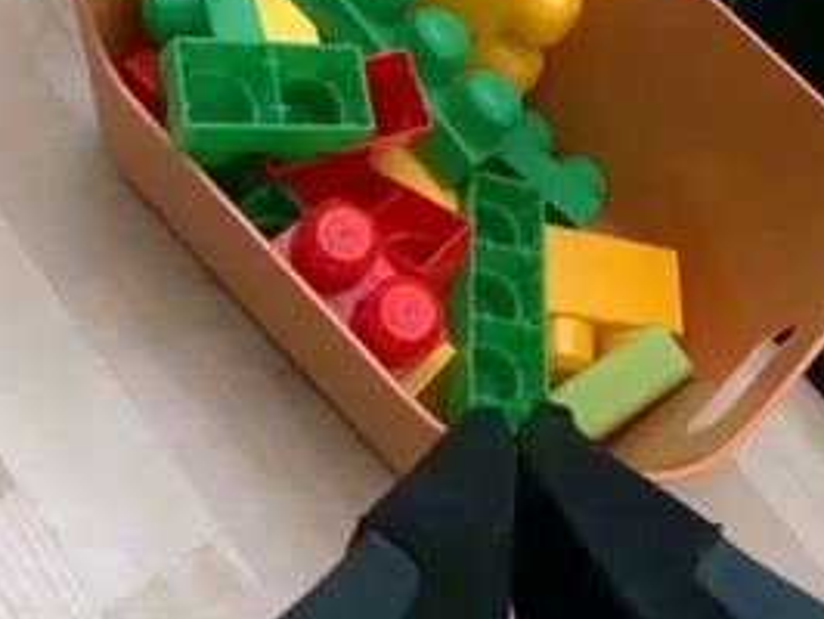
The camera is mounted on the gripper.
What would you say the width of the big yellow block at [611, 277] is?
Close to 1.4 in.
depth of the big yellow block at [611, 277]
About 15.8 in from the camera.
